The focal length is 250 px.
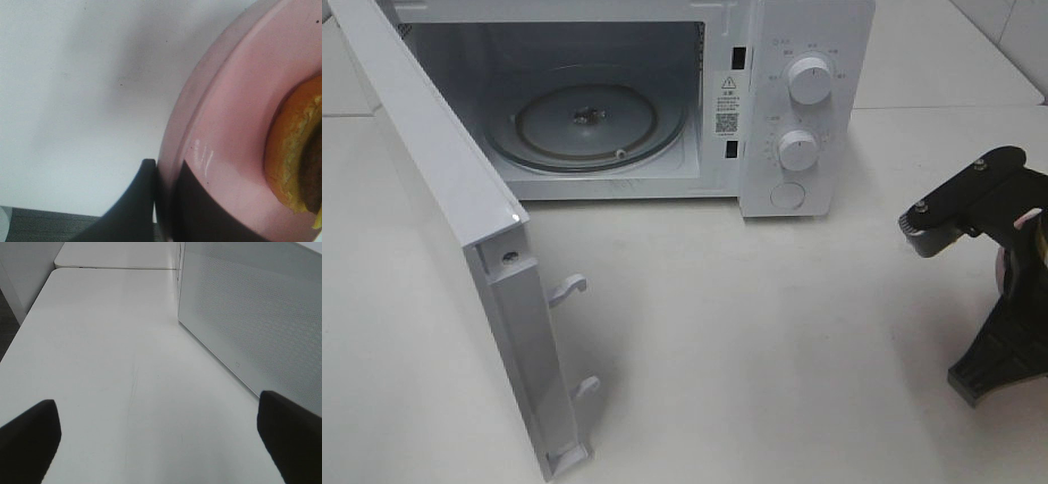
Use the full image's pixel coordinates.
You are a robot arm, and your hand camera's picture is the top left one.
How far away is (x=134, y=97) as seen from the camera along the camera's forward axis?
21.6cm

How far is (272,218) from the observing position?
0.15 meters

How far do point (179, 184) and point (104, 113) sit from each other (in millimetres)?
134

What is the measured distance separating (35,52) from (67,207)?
13.6cm

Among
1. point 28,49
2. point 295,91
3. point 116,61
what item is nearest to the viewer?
point 295,91

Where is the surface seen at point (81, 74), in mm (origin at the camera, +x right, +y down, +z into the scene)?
(-61, -28, 194)

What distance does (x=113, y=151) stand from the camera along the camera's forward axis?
22.5cm

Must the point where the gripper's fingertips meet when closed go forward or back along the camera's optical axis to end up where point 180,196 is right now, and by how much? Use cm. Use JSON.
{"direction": "back", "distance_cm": 3.6}

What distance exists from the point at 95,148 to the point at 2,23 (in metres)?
0.11

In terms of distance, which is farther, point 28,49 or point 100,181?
point 100,181

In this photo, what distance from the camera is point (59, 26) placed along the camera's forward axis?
0.586 feet

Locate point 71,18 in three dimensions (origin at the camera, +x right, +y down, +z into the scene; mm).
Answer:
(-64, -66, 180)

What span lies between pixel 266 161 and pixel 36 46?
0.17m

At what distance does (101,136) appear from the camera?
0.22m

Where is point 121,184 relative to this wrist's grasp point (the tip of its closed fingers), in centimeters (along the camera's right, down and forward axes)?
(-3.7, 3.8, 11.9)

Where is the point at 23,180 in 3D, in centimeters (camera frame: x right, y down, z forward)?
(-11.1, 5.5, 20.3)

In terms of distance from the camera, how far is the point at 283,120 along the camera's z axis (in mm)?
131

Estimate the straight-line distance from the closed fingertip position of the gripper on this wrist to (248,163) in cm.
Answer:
4.7

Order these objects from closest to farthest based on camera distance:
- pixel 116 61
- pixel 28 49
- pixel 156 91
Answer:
pixel 28 49, pixel 116 61, pixel 156 91

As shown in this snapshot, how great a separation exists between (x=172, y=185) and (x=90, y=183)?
6.07 inches

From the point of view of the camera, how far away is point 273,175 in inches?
5.32

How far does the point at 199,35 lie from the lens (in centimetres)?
22.1

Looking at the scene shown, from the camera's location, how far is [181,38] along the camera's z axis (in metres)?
0.22

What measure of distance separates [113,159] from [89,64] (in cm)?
8.7

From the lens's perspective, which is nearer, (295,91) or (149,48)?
(295,91)

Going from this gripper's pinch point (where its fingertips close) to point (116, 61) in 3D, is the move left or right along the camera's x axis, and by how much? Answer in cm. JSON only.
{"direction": "left", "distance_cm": 3.6}

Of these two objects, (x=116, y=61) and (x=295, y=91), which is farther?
(x=116, y=61)
